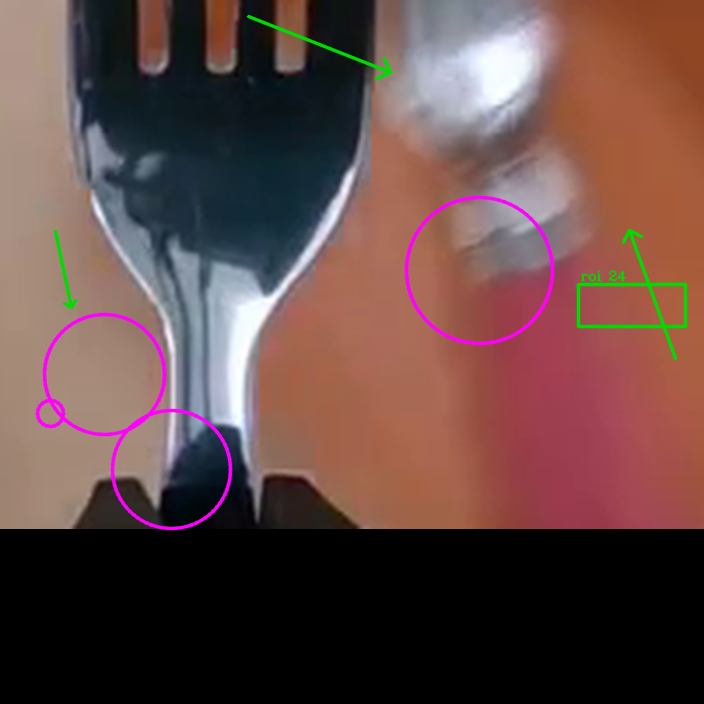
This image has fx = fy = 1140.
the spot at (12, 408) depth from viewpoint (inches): 11
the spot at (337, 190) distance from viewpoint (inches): 4
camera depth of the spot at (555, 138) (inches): 12
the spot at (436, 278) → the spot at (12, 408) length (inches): 4
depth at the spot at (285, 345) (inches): 11
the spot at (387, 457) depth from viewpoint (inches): 11
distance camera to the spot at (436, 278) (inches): 12
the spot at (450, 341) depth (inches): 12
